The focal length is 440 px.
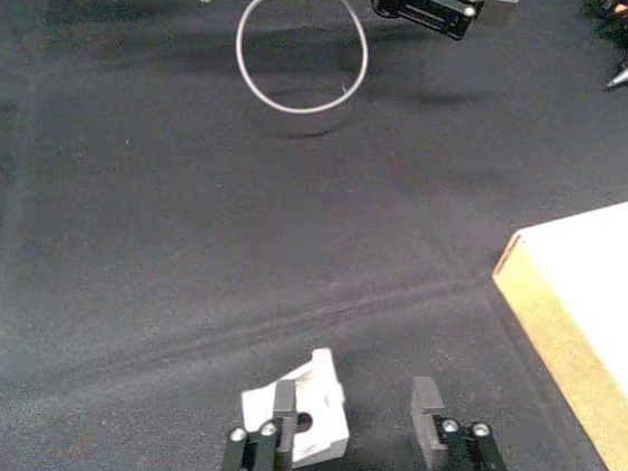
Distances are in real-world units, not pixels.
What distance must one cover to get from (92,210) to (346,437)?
207 mm

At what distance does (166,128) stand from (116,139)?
1.37 inches

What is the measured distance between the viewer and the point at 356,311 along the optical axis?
9.10 inches

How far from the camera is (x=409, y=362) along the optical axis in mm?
215

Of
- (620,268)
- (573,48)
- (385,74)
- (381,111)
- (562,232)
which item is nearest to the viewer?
(562,232)

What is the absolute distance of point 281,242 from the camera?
25.8cm

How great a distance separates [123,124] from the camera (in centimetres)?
31.9

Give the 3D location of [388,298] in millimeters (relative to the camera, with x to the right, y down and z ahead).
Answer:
(40, 34, 236)

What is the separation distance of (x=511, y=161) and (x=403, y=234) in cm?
10.4

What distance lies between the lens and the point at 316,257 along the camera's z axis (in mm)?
252

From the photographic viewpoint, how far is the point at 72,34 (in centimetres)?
39.0

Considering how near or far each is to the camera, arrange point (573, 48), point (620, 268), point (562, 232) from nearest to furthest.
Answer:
point (562, 232)
point (620, 268)
point (573, 48)

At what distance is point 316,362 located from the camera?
0.570 feet

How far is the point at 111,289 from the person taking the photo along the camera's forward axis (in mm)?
239

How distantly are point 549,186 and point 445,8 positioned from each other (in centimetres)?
13.3

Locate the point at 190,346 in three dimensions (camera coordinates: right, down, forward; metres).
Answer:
(-0.061, 0.055, 0.219)

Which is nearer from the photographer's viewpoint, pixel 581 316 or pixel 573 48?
pixel 581 316

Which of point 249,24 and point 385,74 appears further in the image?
point 249,24

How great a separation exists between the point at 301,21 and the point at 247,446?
372 millimetres

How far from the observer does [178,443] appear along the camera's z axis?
0.630ft

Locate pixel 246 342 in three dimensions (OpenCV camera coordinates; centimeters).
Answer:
(-3.4, 5.4, 22.1)

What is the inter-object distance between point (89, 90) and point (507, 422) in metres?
0.358

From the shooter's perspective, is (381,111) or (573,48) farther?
(573,48)
